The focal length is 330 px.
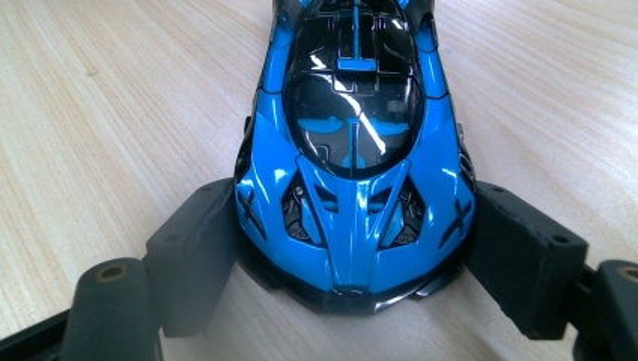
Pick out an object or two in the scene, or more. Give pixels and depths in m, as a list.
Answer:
- car (354, 151): 0.083 m

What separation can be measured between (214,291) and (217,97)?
8.8 cm

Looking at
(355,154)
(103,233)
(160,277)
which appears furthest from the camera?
(103,233)

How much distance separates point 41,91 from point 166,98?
0.183 ft

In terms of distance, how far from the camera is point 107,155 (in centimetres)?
12.2

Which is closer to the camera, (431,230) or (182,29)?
(431,230)

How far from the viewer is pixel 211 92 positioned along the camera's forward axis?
0.453ft

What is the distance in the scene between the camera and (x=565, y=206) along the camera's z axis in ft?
0.361

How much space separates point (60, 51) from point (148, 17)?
43 millimetres

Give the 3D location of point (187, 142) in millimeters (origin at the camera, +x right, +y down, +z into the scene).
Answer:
(-50, -15, 125)

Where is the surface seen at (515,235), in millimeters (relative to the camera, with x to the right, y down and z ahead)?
(41, 12, 68)

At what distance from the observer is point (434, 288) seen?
92 millimetres

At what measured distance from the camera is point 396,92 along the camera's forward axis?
0.087 m

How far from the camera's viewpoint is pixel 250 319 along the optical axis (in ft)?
0.306

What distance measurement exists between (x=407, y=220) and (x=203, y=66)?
117mm

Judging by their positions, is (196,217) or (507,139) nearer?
(196,217)

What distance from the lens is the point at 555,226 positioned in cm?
6.5

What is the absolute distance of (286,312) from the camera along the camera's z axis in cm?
9.4
